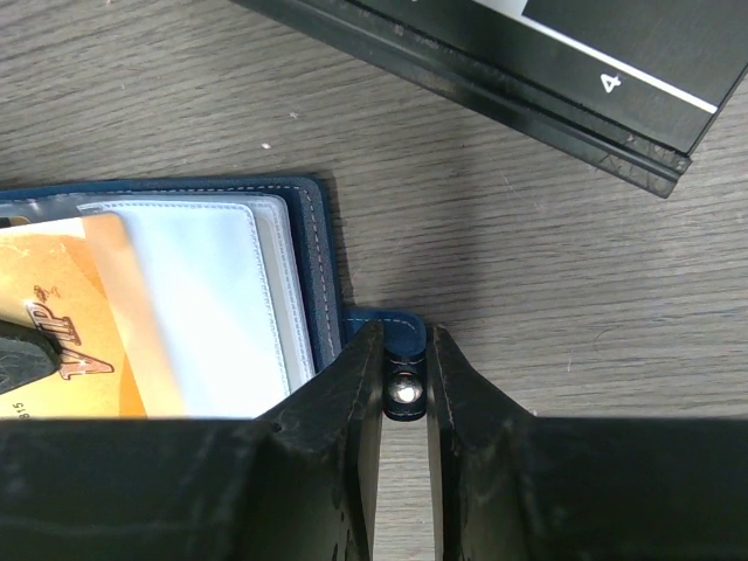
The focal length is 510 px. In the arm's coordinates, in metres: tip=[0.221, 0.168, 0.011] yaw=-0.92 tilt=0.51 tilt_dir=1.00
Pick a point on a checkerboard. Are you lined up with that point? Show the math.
Checkerboard: at (572, 70)
Going straight down, the gripper lands at: (405, 339)
Offset right in the image ~ 0.036 m
Offset up in the image ~ 0.073 m
Image right, in the arm's axes = (cos(yaw), sin(yaw)) = (cos(-0.92), sin(-0.92)) = (0.606, -0.796)
Image up, in the arm's axes = (-sin(yaw), cos(yaw)) = (0.796, 0.606)
Move = offset right * image right + offset up * image up = 0.036 * (0.606, -0.796) + 0.073 * (0.796, 0.606) = (0.080, 0.016) m
New position = tip + move = (0.221, 0.168) + (0.080, 0.016) = (0.301, 0.184) m
Length of the move = sqrt(0.080**2 + 0.016**2) = 0.082 m
Lined up (within 0.02 m)? 0.082 >= 0.02, so no
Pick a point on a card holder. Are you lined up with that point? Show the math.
Card holder: at (312, 234)
Going straight down, the gripper lands at: (405, 339)
Offset right in the image ~ -0.025 m
Offset up in the image ~ 0.032 m
Image right, in the arm's axes = (cos(yaw), sin(yaw)) = (cos(-0.92), sin(-0.92)) = (0.606, -0.796)
Image up, in the arm's axes = (-sin(yaw), cos(yaw)) = (0.796, 0.606)
Move = offset right * image right + offset up * image up = -0.025 * (0.606, -0.796) + 0.032 * (0.796, 0.606) = (0.010, 0.039) m
New position = tip + move = (0.221, 0.168) + (0.010, 0.039) = (0.231, 0.207) m
Length of the move = sqrt(0.010**2 + 0.039**2) = 0.040 m
Lined up (within 0.02 m)? 0.040 >= 0.02, so no
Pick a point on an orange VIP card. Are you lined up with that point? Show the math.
Orange VIP card: at (28, 298)
Going straight down, the gripper lands at: (405, 339)
Offset right in the image ~ -0.115 m
Offset up in the image ~ 0.009 m
Image right, in the arm's axes = (cos(yaw), sin(yaw)) = (cos(-0.92), sin(-0.92)) = (0.606, -0.796)
Image up, in the arm's axes = (-sin(yaw), cos(yaw)) = (0.796, 0.606)
Move = offset right * image right + offset up * image up = -0.115 * (0.606, -0.796) + 0.009 * (0.796, 0.606) = (-0.063, 0.097) m
New position = tip + move = (0.221, 0.168) + (-0.063, 0.097) = (0.158, 0.265) m
Length of the move = sqrt((-0.063)**2 + 0.097**2) = 0.116 m
Lined up (within 0.02 m)? 0.116 >= 0.02, so no
